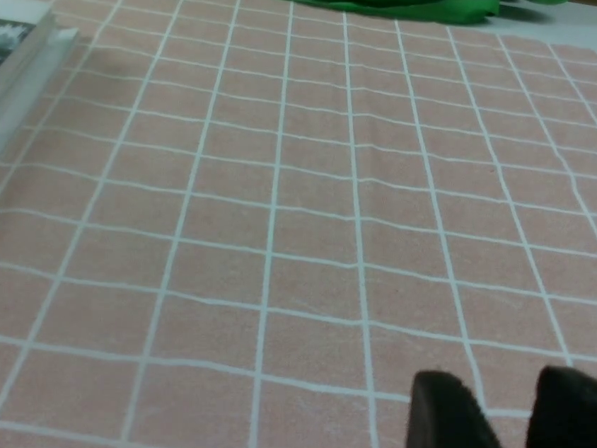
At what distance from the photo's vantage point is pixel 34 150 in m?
0.396

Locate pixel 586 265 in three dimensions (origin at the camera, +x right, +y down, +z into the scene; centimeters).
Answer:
(17.2, 2.5, 39.6)

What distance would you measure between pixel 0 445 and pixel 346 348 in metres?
0.157

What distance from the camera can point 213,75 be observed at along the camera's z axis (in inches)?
20.22

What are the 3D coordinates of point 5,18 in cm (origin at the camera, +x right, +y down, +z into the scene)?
(-20.3, -14.2, 44.2)

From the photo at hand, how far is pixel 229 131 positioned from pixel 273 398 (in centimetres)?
22.8

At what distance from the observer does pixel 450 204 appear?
42.6 centimetres

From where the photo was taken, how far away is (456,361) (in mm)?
315

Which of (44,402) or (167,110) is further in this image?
(167,110)

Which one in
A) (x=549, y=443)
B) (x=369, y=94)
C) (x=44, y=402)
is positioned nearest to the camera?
(x=549, y=443)

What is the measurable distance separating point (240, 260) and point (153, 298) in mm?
55

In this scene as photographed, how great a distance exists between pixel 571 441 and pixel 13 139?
1.264ft

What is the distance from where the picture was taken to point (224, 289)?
328 mm

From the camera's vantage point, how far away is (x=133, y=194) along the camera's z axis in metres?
0.377

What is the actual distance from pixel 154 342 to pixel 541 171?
0.317 metres

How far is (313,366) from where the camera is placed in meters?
0.297

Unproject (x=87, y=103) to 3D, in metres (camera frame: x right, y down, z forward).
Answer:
(-0.149, -0.085, 0.449)

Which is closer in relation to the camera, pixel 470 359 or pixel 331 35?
pixel 470 359

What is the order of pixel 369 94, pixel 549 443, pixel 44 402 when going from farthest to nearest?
pixel 369 94
pixel 44 402
pixel 549 443

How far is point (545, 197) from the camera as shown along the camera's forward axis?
45.0 cm

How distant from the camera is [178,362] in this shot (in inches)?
11.25

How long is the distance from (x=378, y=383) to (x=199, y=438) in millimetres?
88
